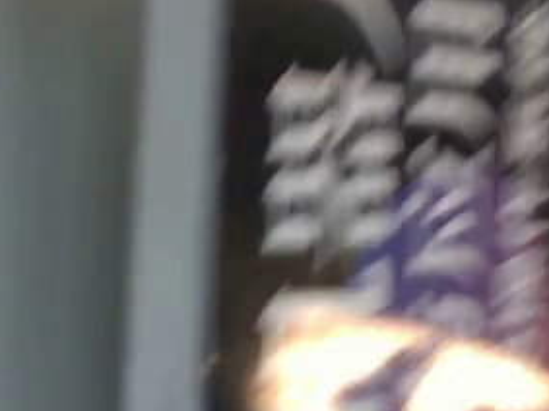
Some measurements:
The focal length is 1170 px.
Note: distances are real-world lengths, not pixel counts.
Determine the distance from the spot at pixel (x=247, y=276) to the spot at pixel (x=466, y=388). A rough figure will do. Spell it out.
three inches
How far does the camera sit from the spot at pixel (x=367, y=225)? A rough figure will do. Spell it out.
nine inches
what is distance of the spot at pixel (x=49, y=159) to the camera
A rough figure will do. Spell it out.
ten inches
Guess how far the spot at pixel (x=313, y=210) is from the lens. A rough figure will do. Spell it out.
eight inches
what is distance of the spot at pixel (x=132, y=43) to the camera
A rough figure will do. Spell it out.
eleven inches
